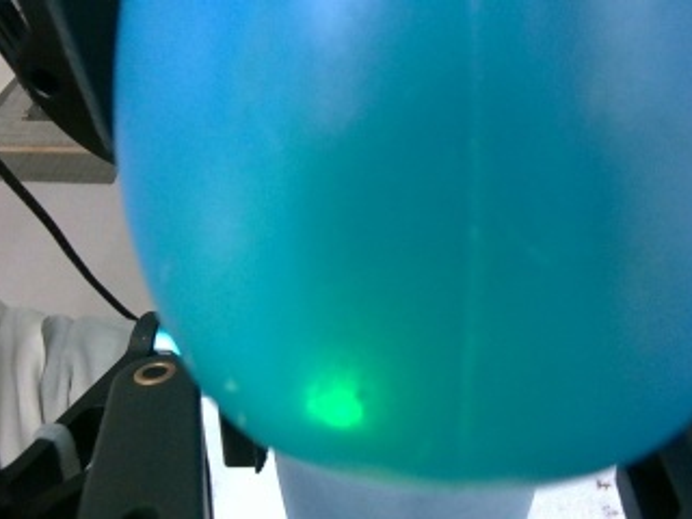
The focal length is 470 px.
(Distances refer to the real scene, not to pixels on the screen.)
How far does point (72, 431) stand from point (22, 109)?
176.2 cm

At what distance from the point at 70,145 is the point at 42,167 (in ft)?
0.324

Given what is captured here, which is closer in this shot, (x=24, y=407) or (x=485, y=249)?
(x=485, y=249)

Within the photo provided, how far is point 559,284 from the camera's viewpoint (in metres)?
0.053

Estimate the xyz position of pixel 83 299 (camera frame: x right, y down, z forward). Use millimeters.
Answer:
(-594, 91, 1052)

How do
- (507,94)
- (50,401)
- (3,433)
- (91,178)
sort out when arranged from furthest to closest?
(91,178) → (50,401) → (3,433) → (507,94)

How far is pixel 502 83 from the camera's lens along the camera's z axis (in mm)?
48

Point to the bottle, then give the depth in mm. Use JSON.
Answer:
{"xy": [457, 217], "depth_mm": 50}

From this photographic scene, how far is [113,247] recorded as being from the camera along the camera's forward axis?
1.122 metres

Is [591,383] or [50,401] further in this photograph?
[50,401]

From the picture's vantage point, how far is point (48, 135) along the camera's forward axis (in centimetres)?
137.4

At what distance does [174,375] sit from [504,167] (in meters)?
0.059

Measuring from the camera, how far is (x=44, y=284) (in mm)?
1088

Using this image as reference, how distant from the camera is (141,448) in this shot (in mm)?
60

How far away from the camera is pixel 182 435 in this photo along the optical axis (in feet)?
0.205

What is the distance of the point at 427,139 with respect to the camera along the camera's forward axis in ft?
0.159

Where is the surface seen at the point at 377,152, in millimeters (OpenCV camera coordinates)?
(3, -11, 49)
